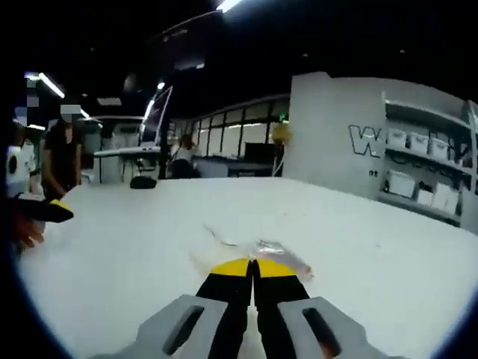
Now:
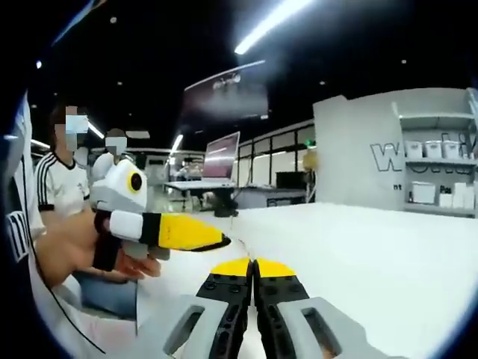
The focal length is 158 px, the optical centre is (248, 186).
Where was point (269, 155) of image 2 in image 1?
[241, 126]
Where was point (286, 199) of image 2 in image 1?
[250, 171]
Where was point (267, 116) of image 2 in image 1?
[201, 66]
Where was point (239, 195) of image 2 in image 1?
[201, 164]
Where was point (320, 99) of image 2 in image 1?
[300, 73]
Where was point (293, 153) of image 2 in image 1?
[264, 125]
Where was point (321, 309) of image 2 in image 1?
on the gripper
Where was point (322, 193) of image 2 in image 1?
[290, 168]
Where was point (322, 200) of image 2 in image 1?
[290, 175]
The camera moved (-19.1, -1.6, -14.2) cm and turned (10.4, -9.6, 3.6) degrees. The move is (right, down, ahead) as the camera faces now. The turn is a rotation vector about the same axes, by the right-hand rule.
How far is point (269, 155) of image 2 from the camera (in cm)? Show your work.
Match in image 1: (241, 126)
Lens distortion: small
Without the rotation = (241, 126) rotated by (-10.4, 9.6, -3.6) degrees = (265, 157)
Shift in x = 265 - 269 = -4 px, too small to triangulate
Depth by eye ≈ 478.5 cm
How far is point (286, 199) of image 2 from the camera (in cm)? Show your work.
Match in image 1: (250, 171)
Lens distortion: small
Without the rotation = (250, 171) rotated by (-10.4, 9.6, -3.6) degrees = (277, 199)
Shift in x = 277 - 286 = -9 px, too small to triangulate
Depth by eye ≈ 264.0 cm
